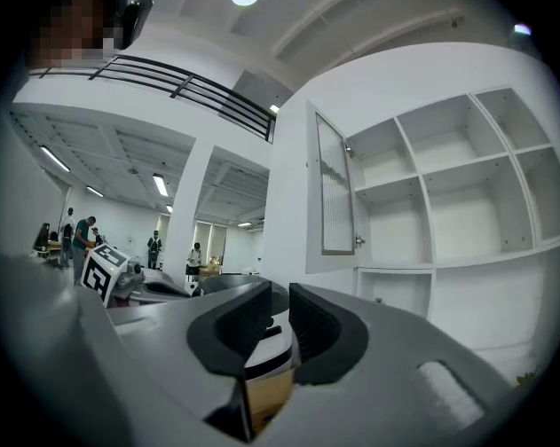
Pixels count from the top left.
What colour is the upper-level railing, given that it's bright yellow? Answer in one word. Black
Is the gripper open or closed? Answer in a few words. Partly open
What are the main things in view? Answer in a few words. Gripper, white shelves, cabinet door, railing, people, pillar
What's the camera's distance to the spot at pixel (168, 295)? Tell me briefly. Roughly 18 centimetres.
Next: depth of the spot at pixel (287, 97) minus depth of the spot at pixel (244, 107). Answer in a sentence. The spot at pixel (287, 97) is farther by 148 centimetres.
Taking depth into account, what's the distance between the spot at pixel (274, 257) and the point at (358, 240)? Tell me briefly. Close to 92 centimetres.
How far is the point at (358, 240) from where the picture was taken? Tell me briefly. 48 centimetres or so.
